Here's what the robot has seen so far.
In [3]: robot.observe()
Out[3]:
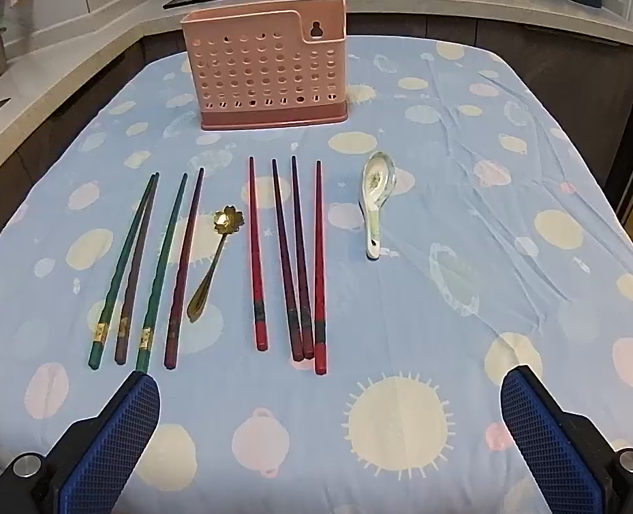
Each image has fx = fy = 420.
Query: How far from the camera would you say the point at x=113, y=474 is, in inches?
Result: Close to 3.2 inches.
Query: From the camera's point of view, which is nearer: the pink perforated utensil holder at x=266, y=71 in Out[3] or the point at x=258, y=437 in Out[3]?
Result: The point at x=258, y=437 in Out[3] sits closer.
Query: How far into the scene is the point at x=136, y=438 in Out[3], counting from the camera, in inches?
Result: Depth: 3.9 inches.
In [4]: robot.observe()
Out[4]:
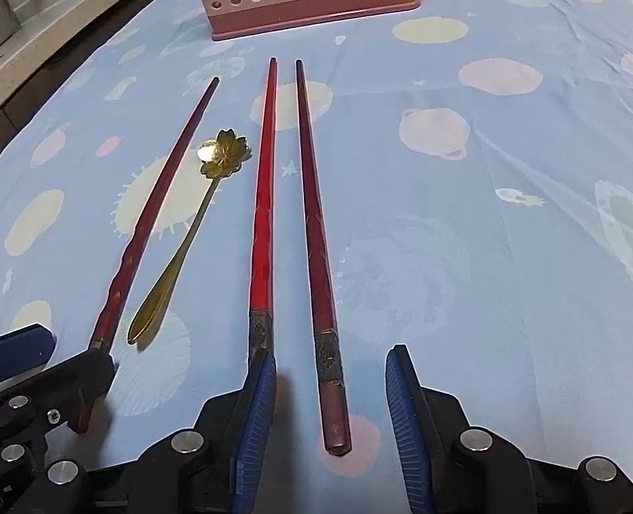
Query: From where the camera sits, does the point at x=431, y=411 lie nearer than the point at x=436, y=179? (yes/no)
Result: Yes.
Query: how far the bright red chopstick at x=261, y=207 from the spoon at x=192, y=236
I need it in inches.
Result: Straight line: 1.3 inches.
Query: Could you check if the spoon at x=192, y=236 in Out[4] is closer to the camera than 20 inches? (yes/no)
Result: Yes.
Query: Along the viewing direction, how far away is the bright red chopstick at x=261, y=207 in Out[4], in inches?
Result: That's 7.1 inches.
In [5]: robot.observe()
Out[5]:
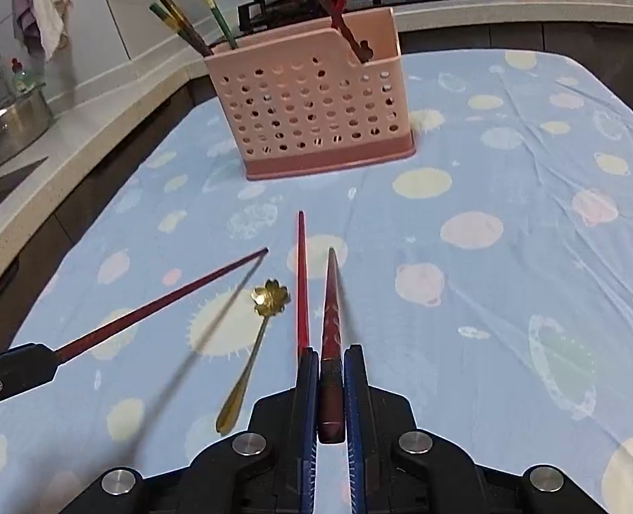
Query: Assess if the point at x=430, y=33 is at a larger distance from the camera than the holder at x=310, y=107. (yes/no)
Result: Yes.
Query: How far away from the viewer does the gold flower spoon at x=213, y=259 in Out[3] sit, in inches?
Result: It's 13.6 inches away.
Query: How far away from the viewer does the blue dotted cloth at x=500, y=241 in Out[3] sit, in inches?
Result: Around 13.4 inches.
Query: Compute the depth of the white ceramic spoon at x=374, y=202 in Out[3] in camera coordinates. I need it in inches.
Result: 14.9 inches.
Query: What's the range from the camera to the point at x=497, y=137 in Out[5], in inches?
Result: Estimated at 15.7 inches.
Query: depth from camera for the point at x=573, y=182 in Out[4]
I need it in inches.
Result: The point at x=573, y=182 in Out[4] sits about 6.0 inches away.
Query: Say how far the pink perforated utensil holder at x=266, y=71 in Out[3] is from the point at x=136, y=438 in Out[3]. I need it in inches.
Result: Looks like 17.2 inches.
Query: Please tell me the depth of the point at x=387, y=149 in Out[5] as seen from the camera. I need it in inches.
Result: Somewhere near 16.2 inches.
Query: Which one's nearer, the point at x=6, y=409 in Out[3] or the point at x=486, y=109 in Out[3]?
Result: Looks like the point at x=6, y=409 in Out[3].
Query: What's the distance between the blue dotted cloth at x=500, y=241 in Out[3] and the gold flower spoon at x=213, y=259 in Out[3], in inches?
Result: Looks like 9.6 inches.
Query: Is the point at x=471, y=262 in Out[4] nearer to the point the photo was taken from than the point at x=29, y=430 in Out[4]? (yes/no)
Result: No.
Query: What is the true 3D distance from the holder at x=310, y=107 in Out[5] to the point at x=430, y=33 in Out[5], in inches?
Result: Just about 21.0 inches.
